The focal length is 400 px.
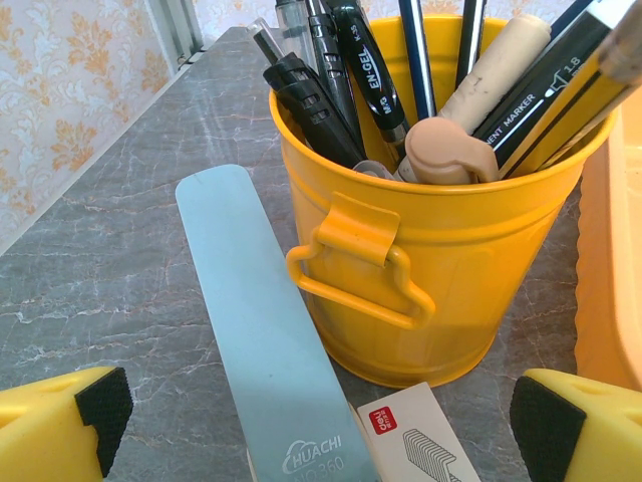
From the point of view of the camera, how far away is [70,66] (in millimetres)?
335

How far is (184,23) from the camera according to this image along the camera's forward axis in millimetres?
441

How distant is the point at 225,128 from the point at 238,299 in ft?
0.700

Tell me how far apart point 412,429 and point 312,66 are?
130 millimetres

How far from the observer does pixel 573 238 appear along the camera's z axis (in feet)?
0.701

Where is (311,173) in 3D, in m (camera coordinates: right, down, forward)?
(-0.001, -0.017, 0.099)

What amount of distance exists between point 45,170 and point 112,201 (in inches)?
4.80

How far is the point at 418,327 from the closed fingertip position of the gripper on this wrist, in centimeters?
3.7

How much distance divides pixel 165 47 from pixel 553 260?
0.441 meters

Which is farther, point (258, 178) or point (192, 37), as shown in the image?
point (192, 37)

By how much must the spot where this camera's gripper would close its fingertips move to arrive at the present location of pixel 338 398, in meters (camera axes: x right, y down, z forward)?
(0.005, 0.012, 0.024)

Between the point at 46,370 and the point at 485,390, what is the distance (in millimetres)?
202

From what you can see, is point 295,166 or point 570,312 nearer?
point 295,166

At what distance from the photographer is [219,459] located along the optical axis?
156mm

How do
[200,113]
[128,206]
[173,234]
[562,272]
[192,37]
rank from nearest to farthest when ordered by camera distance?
[562,272] < [173,234] < [128,206] < [200,113] < [192,37]

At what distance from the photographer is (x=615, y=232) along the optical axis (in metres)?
0.133

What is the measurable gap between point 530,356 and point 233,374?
0.431ft

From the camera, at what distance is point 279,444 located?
11.1 cm

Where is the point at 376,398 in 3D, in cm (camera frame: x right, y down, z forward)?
(2.6, 6.6, 16.7)

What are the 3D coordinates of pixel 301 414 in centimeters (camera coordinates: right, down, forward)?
(-0.4, 5.0, 11.5)

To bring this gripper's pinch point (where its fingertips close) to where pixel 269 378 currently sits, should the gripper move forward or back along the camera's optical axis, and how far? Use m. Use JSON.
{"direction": "forward", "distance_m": 0.027}

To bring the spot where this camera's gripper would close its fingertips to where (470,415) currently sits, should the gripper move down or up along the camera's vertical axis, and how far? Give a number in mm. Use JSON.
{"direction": "down", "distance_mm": 36}

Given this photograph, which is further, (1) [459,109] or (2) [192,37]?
(2) [192,37]

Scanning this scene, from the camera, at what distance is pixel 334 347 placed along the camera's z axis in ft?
0.557

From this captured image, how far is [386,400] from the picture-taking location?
151 millimetres

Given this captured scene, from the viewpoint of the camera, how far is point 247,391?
0.119m

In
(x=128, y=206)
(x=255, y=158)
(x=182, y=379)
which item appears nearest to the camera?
(x=182, y=379)
